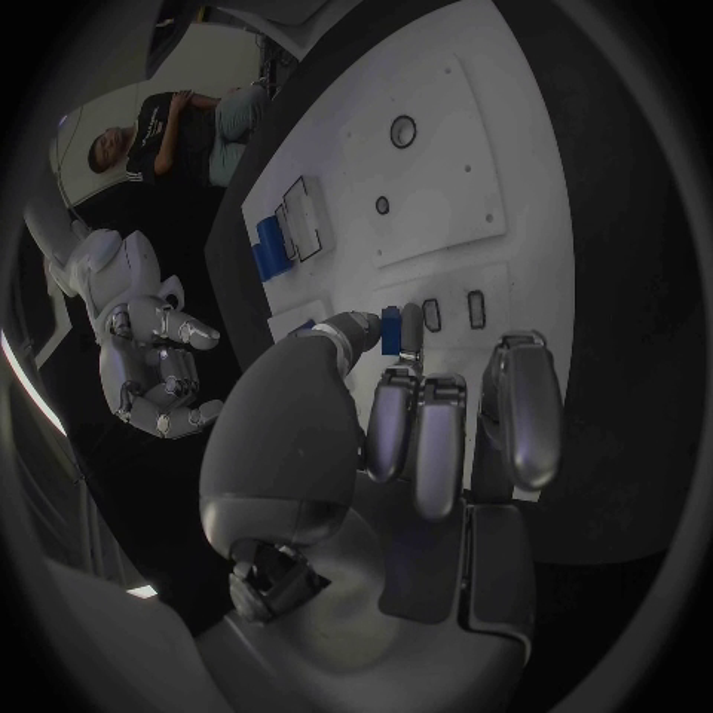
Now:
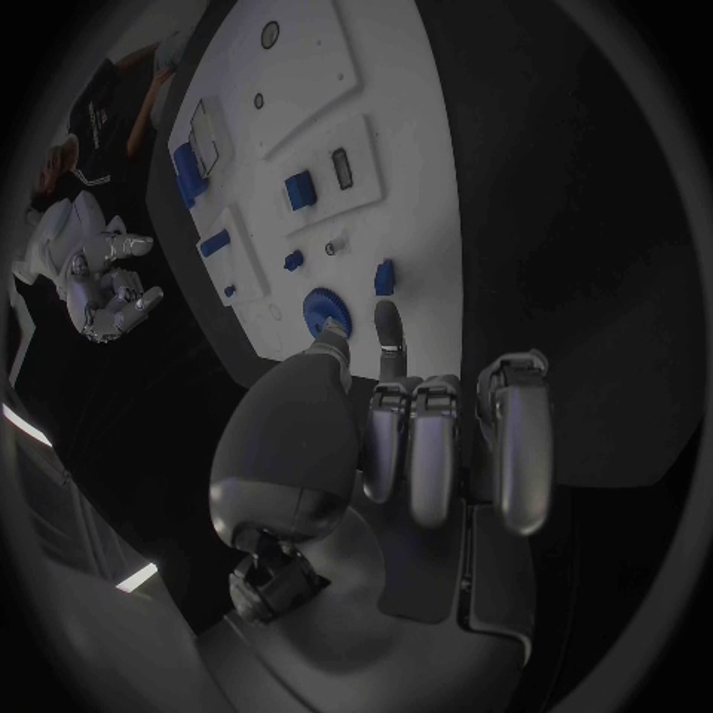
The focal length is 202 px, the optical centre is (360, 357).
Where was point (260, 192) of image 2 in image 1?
[366, 299]
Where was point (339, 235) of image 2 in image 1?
[456, 367]
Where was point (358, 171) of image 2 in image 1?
[494, 319]
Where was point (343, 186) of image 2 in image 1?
[476, 329]
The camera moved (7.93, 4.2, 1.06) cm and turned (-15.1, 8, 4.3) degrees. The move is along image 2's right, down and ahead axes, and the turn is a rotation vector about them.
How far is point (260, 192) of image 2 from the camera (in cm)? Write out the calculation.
Same point in image 1: (366, 299)
Lens distortion: too large to triangulate
Depth by eye ≈ 17.2 cm
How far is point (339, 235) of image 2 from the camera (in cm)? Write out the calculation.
Same point in image 1: (456, 367)
Lens distortion: too large to triangulate
Depth by eye ≈ 16.6 cm
